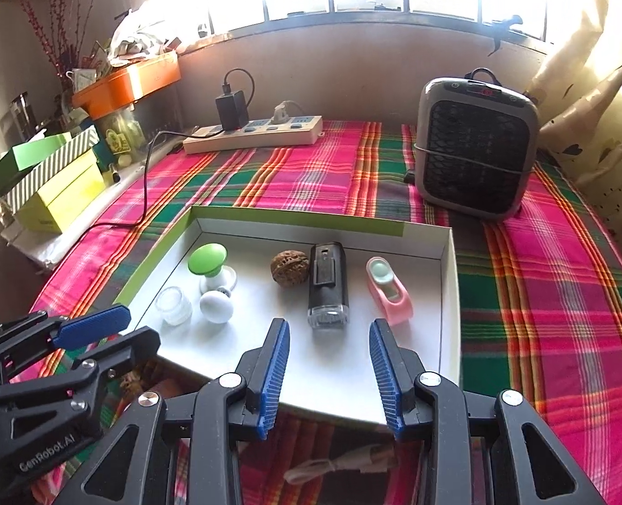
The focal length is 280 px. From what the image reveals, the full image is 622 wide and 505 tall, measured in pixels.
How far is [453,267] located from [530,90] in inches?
16.20

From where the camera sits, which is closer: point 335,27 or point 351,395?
point 351,395

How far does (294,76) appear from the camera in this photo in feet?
1.602

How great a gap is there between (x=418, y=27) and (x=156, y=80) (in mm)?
523

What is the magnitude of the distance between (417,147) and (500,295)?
0.157m

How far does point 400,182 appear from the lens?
0.311m

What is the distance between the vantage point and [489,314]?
0.578 feet

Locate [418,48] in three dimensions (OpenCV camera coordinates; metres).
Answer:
(0.187, -0.368, 0.376)

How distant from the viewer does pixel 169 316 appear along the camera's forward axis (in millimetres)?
192

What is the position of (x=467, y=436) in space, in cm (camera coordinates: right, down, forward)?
(3.9, 4.6, 5.1)

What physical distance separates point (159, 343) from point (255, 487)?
101 mm

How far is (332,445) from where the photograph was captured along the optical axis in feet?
0.434

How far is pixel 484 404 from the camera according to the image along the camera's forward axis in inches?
2.55

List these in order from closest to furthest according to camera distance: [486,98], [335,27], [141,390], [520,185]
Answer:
[141,390] → [486,98] → [520,185] → [335,27]

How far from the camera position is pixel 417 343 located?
0.553ft

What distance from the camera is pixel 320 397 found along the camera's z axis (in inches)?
6.06

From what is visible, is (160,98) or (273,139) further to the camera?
(160,98)

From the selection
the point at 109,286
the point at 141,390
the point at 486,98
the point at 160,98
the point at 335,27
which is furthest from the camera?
the point at 160,98

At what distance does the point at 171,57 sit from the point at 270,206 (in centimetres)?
49.0

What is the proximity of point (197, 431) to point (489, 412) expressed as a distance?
82 mm

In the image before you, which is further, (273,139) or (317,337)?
(273,139)

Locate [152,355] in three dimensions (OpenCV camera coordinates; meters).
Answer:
(-0.091, 0.058, 0.133)

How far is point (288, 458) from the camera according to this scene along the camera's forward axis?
0.423 feet
